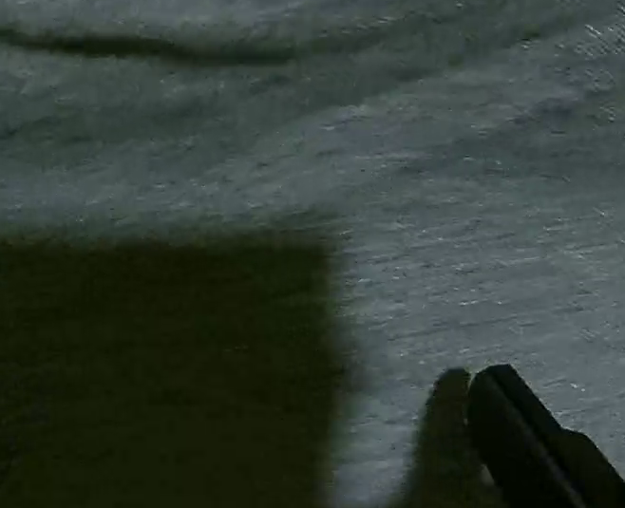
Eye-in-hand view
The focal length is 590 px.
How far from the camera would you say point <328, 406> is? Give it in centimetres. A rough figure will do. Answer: approximately 10 centimetres
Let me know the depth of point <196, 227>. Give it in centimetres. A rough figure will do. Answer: approximately 10 centimetres
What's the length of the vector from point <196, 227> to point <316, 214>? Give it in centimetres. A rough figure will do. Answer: approximately 2 centimetres
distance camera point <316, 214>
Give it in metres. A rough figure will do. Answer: approximately 0.10 metres
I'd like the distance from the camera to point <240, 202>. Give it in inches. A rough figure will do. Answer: approximately 4 inches
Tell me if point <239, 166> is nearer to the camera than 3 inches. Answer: no
